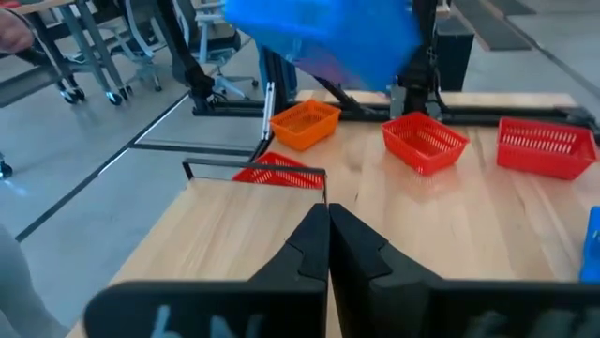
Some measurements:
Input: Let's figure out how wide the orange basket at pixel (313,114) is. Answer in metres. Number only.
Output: 0.164
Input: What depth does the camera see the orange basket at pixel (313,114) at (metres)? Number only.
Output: 0.804
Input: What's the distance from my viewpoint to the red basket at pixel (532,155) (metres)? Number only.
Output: 0.573
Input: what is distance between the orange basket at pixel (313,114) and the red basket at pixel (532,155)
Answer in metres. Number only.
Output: 0.480
